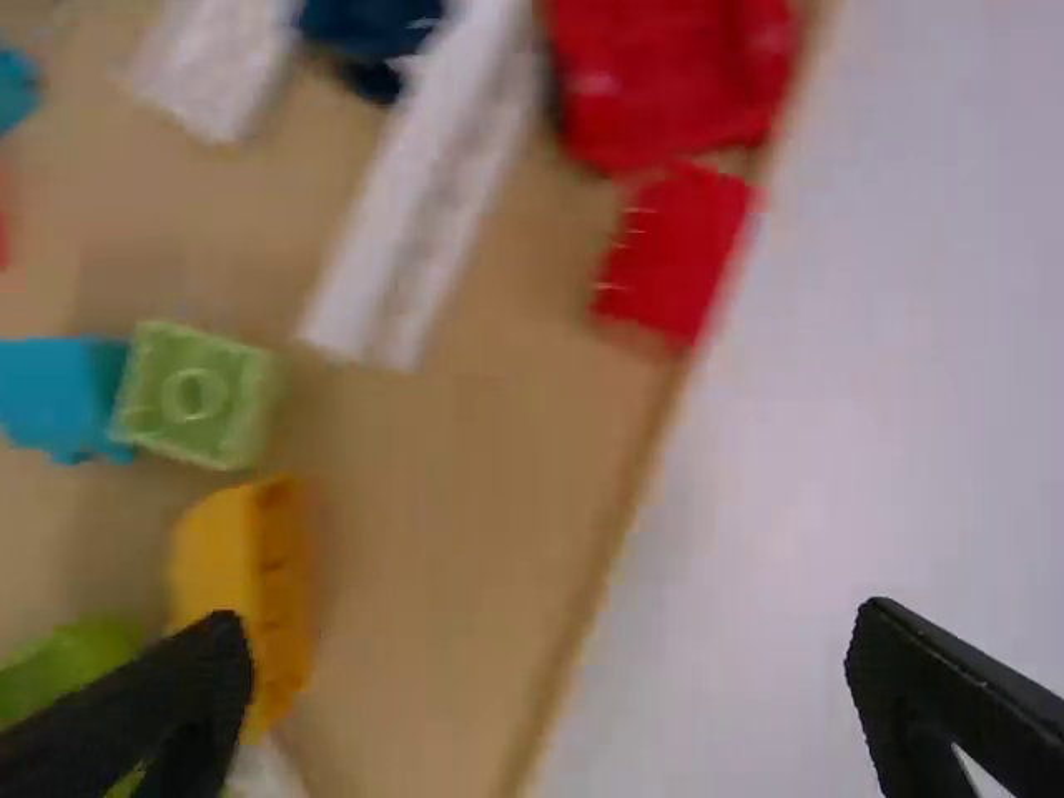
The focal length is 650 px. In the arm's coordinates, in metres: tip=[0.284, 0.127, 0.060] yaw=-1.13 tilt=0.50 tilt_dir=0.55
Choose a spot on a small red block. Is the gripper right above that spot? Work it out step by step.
Small red block: pixel (674, 250)
Going straight down, the gripper lands at: (568, 536)
Offset right in the image ≈ 0.023 m
Offset up in the image ≈ 0.064 m
Image right, in the arm's axes = (cos(yaw), sin(yaw)) = (cos(-1.13), sin(-1.13)) = (0.427, -0.904)
Image up, in the arm's axes = (-sin(yaw), cos(yaw)) = (0.904, 0.427)
Move = offset right · image right + offset up · image up = 0.023 · (0.427, -0.904) + 0.064 · (0.904, 0.427) = (0.068, 0.007) m
New position = tip + move = (0.284, 0.127) + (0.068, 0.007) = (0.352, 0.134) m
Length of the move = √(0.068² + 0.007²) = 0.068 m
Lined up (within 0.02 m)? 0.068 ≥ 0.02, so no
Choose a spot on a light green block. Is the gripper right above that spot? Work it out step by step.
Light green block: pixel (197, 398)
Going straight down, the gripper lands at: (568, 536)
Offset right in the image ≈ -0.097 m
Offset up in the image ≈ 0.040 m
Image right, in the arm's axes = (cos(yaw), sin(yaw)) = (cos(-1.13), sin(-1.13)) = (0.427, -0.904)
Image up, in the arm's axes = (-sin(yaw), cos(yaw)) = (0.904, 0.427)
Move = offset right · image right + offset up · image up = -0.097 · (0.427, -0.904) + 0.040 · (0.904, 0.427) = (-0.005, 0.105) m
New position = tip + move = (0.284, 0.127) + (-0.005, 0.105) = (0.279, 0.232) m
Length of the move = √((-0.005)² + 0.105²) = 0.105 m
Lined up (within 0.02 m)? 0.105 ≥ 0.02, so no
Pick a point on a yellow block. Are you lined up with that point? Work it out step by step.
Yellow block: pixel (241, 589)
Going straight down, the gripper lands at: (568, 536)
Offset right in the image ≈ -0.080 m
Offset up in the image ≈ -0.008 m
Image right, in the arm's axes = (cos(yaw), sin(yaw)) = (cos(-1.13), sin(-1.13)) = (0.427, -0.904)
Image up, in the arm's axes = (-sin(yaw), cos(yaw)) = (0.904, 0.427)
Move = offset right · image right + offset up · image up = -0.080 · (0.427, -0.904) + (-0.008) · (0.904, 0.427) = (-0.041, 0.069) m
New position = tip + move = (0.284, 0.127) + (-0.041, 0.069) = (0.243, 0.196) m
Length of the move = √((-0.041)² + 0.069²) = 0.080 m
Lined up (within 0.02 m)? 0.080 ≥ 0.02, so no
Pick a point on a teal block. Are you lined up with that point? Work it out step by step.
Teal block: pixel (59, 398)
Going straight down, the gripper lands at: (568, 536)
Offset right in the image ≈ -0.131 m
Offset up in the image ≈ 0.040 m
Image right, in the arm's axes = (cos(yaw), sin(yaw)) = (cos(-1.13), sin(-1.13)) = (0.427, -0.904)
Image up, in the arm's axes = (-sin(yaw), cos(yaw)) = (0.904, 0.427)
Move = offset right · image right + offset up · image up = -0.131 · (0.427, -0.904) + 0.040 · (0.904, 0.427) = (-0.020, 0.136) m
New position = tip + move = (0.284, 0.127) + (-0.020, 0.136) = (0.264, 0.263) m
Length of the move = √((-0.020)² + 0.136²) = 0.137 m
Lined up (within 0.02 m)? 0.137 ≥ 0.02, so no
